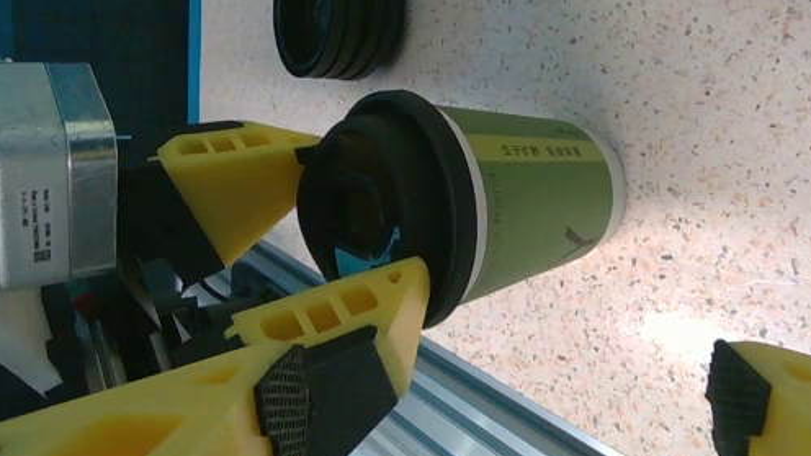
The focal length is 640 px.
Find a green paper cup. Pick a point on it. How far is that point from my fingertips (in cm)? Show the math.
Where the fingertips would meet: pixel (507, 371), depth ≈ 9.3 cm
Green paper cup: pixel (501, 200), depth ≈ 22.5 cm
Ahead = object depth - fingertip depth = 22.5 - 9.3 = 13.2 cm
Right of the fingertips ≈ 0.0 cm
Down from the fingertips ≈ -1.1 cm
Distance = √(ahead² + right² + down²) = √(13.2² + 0.0² + (-1.1)²) = 13.2 cm
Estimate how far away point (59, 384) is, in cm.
17.0
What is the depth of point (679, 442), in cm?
27.1
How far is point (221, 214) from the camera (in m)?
0.242
